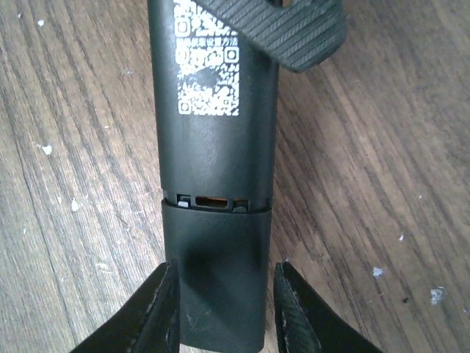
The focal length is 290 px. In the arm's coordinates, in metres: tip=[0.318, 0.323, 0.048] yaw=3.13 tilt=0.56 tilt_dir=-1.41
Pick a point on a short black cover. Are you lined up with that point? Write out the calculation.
Short black cover: at (217, 273)
Going straight down, the gripper lands at: (239, 278)
Gap right in the picture ≈ -0.008 m
Gap up in the picture ≈ 0.001 m
Picture right, in the arm's axes = (cos(yaw), sin(yaw)) = (cos(3.13), sin(3.13)) = (-1.000, 0.012)
Picture up, in the arm's axes = (-sin(yaw), cos(yaw)) = (-0.012, -1.000)
Move = gap right · picture right + gap up · picture up = -0.008 · (-1.000, 0.012) + 0.001 · (-0.012, -1.000) = (0.008, -0.001) m
Goal = tip + move = (0.318, 0.323) + (0.008, -0.001) = (0.326, 0.322) m
Distance to move = √(0.008² + (-0.001)²) = 0.008 m
Lined up (within 0.02 m)? 0.008 < 0.02, so yes
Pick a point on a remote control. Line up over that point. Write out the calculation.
Remote control: at (214, 147)
Going straight down, the gripper lands at: (239, 278)
Gap right in the picture ≈ -0.006 m
Gap up in the picture ≈ 0.042 m
Picture right, in the arm's axes = (cos(yaw), sin(yaw)) = (cos(3.13), sin(3.13)) = (-1.000, 0.012)
Picture up, in the arm's axes = (-sin(yaw), cos(yaw)) = (-0.012, -1.000)
Move = gap right · picture right + gap up · picture up = -0.006 · (-1.000, 0.012) + 0.042 · (-0.012, -1.000) = (0.005, -0.042) m
Goal = tip + move = (0.318, 0.323) + (0.005, -0.042) = (0.323, 0.281) m
Distance to move = √(0.005² + (-0.042)²) = 0.042 m
Lined up before moving (within 0.02 m)? 0.042 ≥ 0.02, so no
